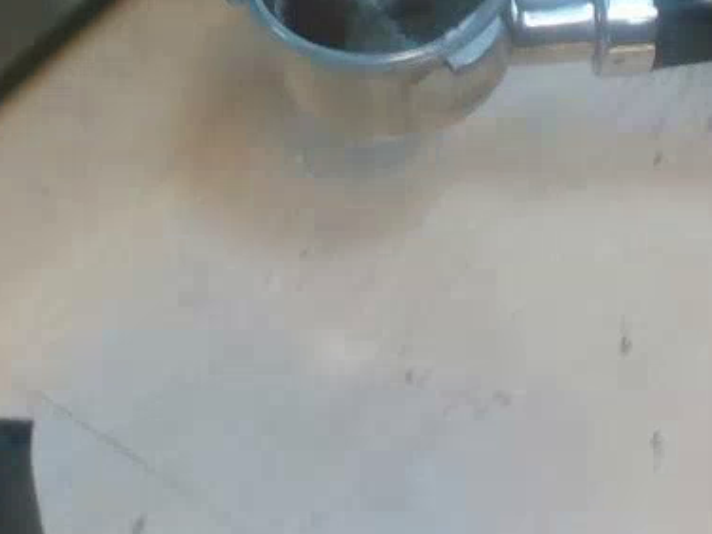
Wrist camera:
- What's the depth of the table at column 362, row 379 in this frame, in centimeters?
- The camera sees the table at column 362, row 379 at a depth of 28.5 centimetres.
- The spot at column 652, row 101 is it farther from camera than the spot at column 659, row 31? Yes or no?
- Yes
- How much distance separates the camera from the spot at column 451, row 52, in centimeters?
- The spot at column 451, row 52 is at a depth of 23.6 centimetres.
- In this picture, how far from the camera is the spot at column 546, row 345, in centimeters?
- The z-distance from the camera to the spot at column 546, row 345 is 29.5 centimetres.
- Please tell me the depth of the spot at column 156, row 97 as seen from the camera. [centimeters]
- The spot at column 156, row 97 is at a depth of 31.8 centimetres.
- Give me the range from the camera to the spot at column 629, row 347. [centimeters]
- The estimated depth of the spot at column 629, row 347 from the camera is 29.8 centimetres.
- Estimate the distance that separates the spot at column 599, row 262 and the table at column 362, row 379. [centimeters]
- From the spot at column 599, row 262 to the table at column 362, row 379 it is 7.4 centimetres.
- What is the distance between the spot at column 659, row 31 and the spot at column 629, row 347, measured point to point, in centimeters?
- Straight-line distance, the spot at column 659, row 31 to the spot at column 629, row 347: 8.6 centimetres.
